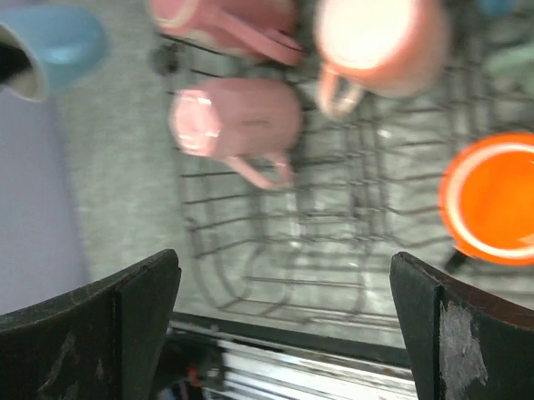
If paper is unrolled rightward across the image from beyond both, which of the orange-red mug at column 510, row 199 or the pink cup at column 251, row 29 vanishes under it second? Answer: the orange-red mug
For the orange-red mug at column 510, row 199 to come early in a sideways sweep across the picture, which side should the sweep start on, left or right? Answer: right
Passing an item from the spot of the peach mug at column 387, row 45 to the spot of the pink cup, which image direction does it move: left or right? Answer: left
Imagine arms parked at each side of the frame. Which arm, right or left, would need to stretch more to reach the light blue mug at column 64, row 40? Answer: right
Which would a lidar pulse from the camera bounce back from later: the light blue mug at column 64, row 40 or the orange-red mug at column 510, row 199? Answer: the light blue mug
Does moving the light blue mug at column 64, row 40 rightward, as the camera sees it, eat into the gap between it and the peach mug at column 387, row 45? Answer: yes
